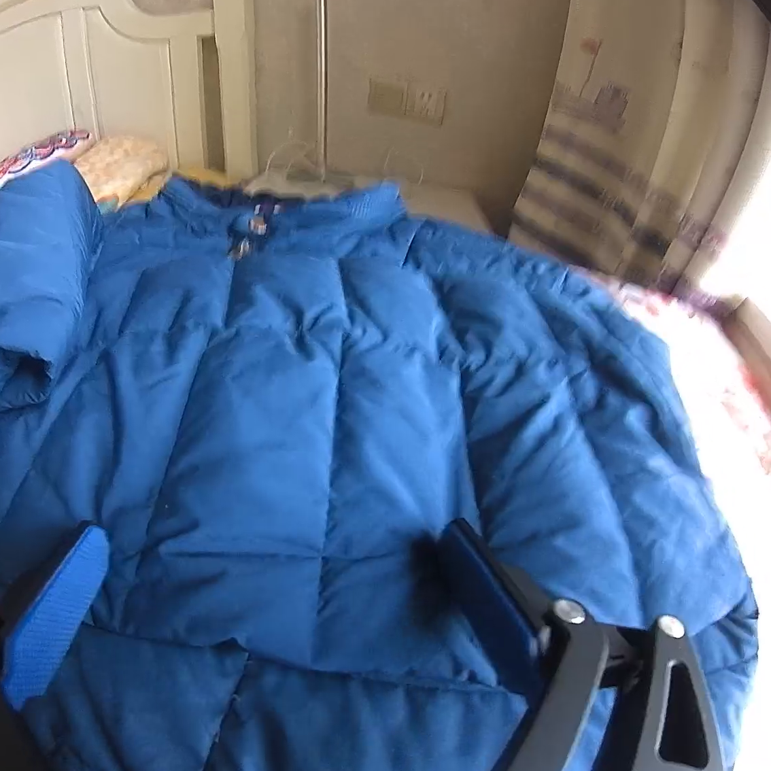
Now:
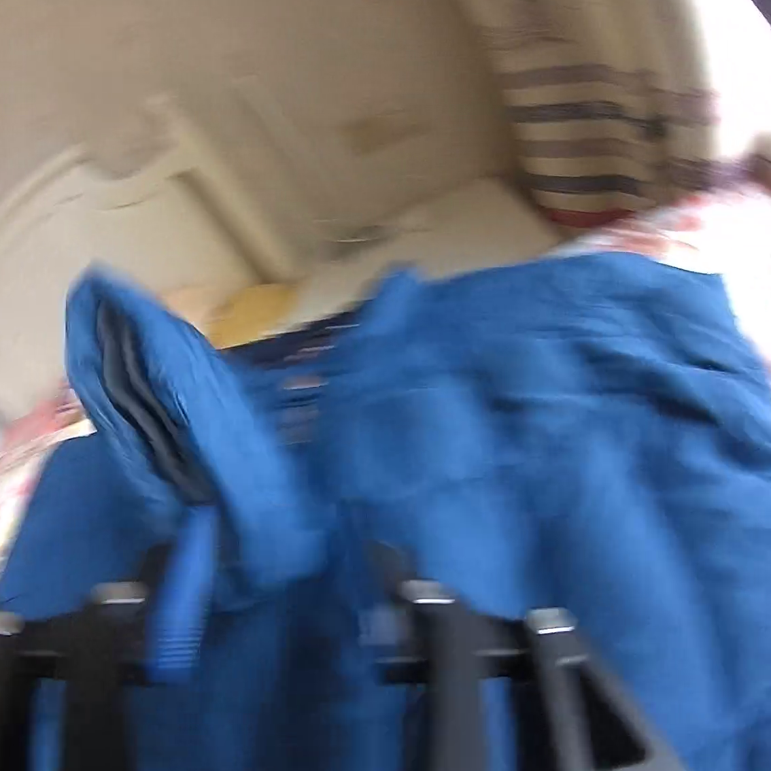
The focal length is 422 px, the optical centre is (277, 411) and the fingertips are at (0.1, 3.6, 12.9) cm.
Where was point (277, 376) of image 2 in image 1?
[226, 213]
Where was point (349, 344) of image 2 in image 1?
[321, 213]
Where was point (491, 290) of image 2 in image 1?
[469, 242]
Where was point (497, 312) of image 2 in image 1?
[473, 257]
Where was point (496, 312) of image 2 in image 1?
[472, 257]
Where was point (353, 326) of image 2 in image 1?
[331, 202]
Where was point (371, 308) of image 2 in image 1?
[355, 196]
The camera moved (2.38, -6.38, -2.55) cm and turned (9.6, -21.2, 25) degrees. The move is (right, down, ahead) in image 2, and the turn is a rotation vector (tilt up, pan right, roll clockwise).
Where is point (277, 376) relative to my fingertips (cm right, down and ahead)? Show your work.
Same point in image 1: (226, 213)
Lens distortion: too large to triangulate
Depth ≈ 32.5 cm
Right of the camera = (x − centre x) × depth / focal length = (277 − 277) × 32.5 / 422 = 0.0 cm
Down from the camera = (y − centre y) × depth / focal length = (376 − 411) × 32.5 / 422 = -2.7 cm
From the fingertips = (right, down, depth) − fingertips = (0.0, -2.7, 32.5) − (0.1, 3.6, 12.9) = (-0.1, -6.3, 19.6) cm
Between the fingers? no
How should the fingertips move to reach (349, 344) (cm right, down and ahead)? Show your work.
Same point in image 1: (321, 213)
Lens distortion: too large to triangulate
Depth ≈ 28.0 cm
Right of the camera = (x − centre x) × depth / focal length = (349 − 277) × 28.0 / 422 = 4.8 cm
Down from the camera = (y − centre y) × depth / focal length = (344 − 411) × 28.0 / 422 = -4.4 cm
From the fingertips = (right, down, depth) − fingertips = (4.8, -4.4, 28.0) − (0.1, 3.6, 12.9) = (4.7, -8.0, 15.1) cm
Between the fingers? no
